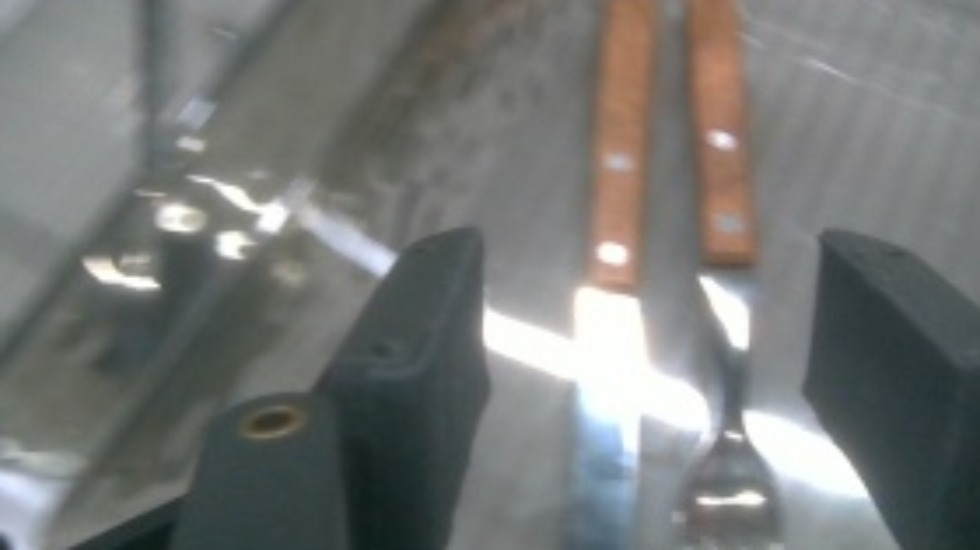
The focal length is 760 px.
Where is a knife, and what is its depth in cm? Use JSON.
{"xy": [610, 310], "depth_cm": 21.0}
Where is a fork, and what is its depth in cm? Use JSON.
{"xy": [726, 516], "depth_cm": 18.8}
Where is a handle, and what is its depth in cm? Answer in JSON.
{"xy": [719, 68], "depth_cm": 22.7}
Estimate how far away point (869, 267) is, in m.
0.09
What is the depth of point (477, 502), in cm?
19.1
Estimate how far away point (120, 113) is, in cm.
24.2
